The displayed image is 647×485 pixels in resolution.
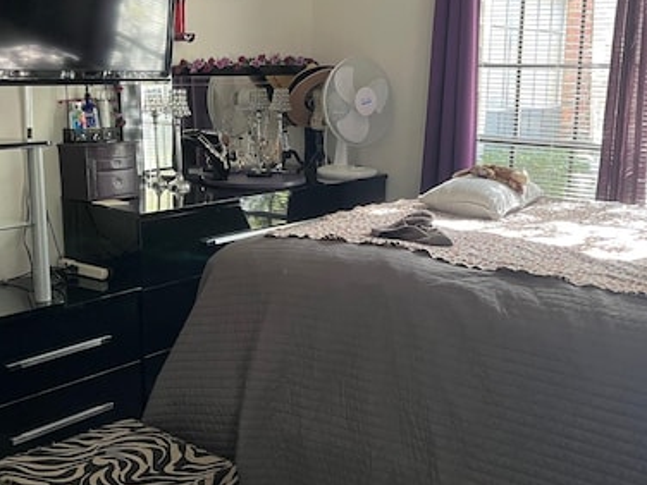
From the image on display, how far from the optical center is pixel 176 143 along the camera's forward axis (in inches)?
149

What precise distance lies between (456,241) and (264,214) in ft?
4.45

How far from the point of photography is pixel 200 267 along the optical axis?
3362 mm

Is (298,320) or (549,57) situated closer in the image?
(298,320)

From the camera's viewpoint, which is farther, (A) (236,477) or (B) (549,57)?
(B) (549,57)

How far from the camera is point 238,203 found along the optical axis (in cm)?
345

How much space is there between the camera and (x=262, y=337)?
2.18 m

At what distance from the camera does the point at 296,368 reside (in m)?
2.11

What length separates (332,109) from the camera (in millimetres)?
3921

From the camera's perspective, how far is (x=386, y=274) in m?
2.07

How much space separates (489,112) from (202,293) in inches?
89.1

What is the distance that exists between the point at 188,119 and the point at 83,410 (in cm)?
145

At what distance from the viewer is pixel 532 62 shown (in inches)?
158

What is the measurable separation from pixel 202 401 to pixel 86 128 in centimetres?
154

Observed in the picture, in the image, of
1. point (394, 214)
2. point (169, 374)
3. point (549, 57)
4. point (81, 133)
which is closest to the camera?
point (169, 374)

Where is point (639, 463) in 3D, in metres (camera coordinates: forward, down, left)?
(1.63, 0.42, -0.60)

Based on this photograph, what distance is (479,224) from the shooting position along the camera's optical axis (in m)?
2.78

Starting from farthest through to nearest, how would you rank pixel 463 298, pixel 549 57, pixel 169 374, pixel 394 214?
pixel 549 57 > pixel 394 214 > pixel 169 374 > pixel 463 298

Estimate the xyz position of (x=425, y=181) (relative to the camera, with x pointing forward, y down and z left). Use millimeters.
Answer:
(4124, -298, -498)

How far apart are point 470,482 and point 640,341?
0.47m

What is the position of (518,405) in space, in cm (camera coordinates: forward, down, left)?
(177, 34, -41)

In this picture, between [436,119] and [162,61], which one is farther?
[436,119]

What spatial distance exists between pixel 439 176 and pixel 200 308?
2.02 m
